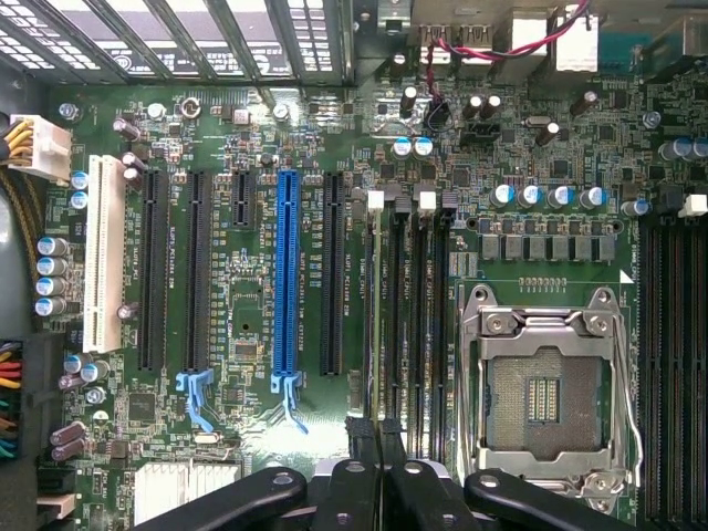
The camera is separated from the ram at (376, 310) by 19.9 cm.
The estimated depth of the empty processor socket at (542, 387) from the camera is 19.8 cm.
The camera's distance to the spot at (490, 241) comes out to 19.9 cm.
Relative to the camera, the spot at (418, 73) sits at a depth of 20.3 cm.
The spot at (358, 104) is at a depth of 20.5 cm.
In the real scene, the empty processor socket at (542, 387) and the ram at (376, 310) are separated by 8.4 cm, point to point.
